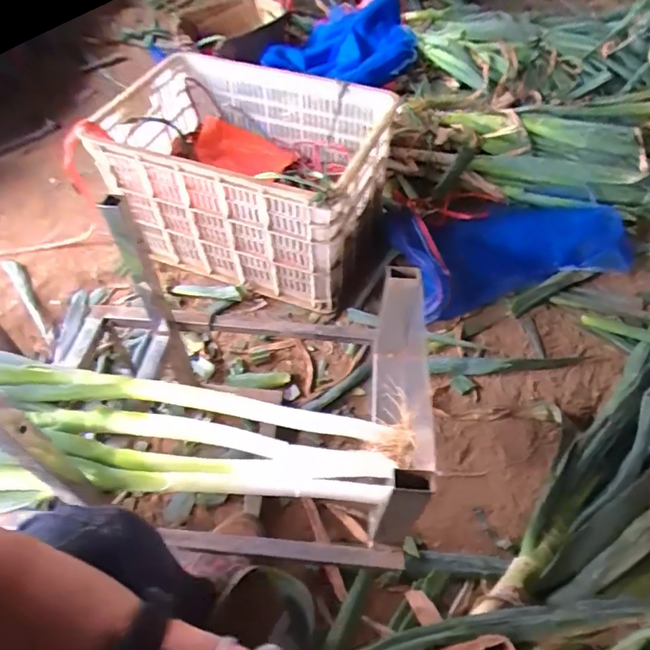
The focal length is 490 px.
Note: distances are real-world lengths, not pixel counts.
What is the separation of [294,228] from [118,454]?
45.7cm

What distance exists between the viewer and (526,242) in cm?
103.6

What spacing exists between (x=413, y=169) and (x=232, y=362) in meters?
0.64

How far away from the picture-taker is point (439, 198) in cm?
119.7

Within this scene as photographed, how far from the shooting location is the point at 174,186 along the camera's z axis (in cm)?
89.2

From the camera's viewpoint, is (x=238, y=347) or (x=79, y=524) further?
(x=238, y=347)

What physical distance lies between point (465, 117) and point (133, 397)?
36.63 inches

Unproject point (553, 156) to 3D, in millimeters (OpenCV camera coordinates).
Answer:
(504, -371, 1078)

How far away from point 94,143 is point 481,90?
0.91 metres

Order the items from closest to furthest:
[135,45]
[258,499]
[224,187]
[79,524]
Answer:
[79,524]
[258,499]
[224,187]
[135,45]

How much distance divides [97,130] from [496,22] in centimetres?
104.9

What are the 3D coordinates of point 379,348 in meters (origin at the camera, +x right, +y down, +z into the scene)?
(0.082, 0.035, 0.737)

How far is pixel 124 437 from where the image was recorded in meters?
0.63

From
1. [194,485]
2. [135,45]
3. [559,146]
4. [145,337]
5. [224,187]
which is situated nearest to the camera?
[194,485]

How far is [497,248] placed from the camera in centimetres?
105.3

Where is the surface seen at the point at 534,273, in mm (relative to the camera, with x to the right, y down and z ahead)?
(432, -106, 1011)

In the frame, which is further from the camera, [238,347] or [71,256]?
[71,256]

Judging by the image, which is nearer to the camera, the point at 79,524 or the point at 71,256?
the point at 79,524

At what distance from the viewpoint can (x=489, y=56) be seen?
1.22 metres

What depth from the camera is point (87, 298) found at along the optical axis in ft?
3.42

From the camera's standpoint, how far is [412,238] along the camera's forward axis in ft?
3.21

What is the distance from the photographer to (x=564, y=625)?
0.59m

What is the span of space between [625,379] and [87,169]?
113.7 cm
